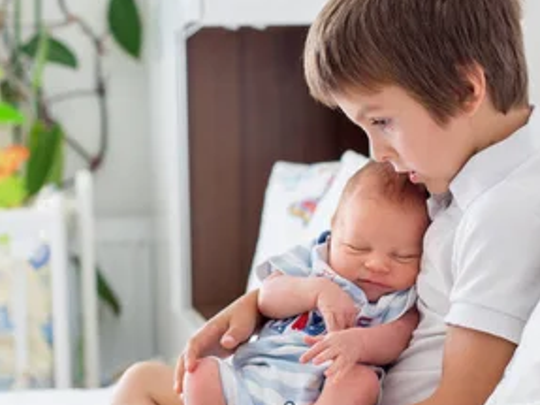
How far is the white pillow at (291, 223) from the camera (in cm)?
207.0
